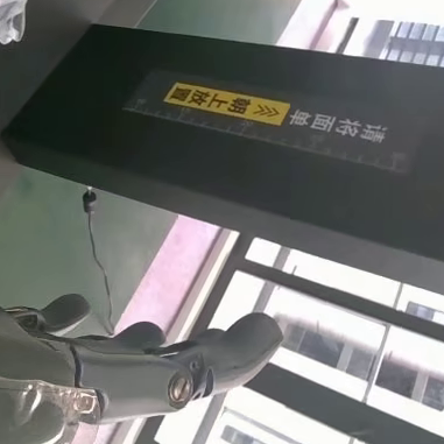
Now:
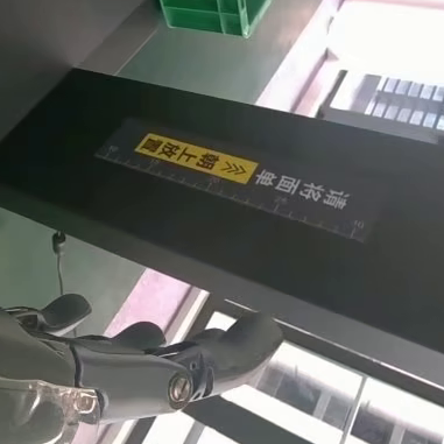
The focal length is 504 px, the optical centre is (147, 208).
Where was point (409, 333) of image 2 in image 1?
out of view
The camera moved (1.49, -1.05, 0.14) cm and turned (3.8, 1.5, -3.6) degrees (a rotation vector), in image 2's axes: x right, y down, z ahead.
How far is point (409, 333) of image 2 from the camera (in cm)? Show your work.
In image 1: out of view, so can't triangulate
Estimated depth: about 23.6 cm
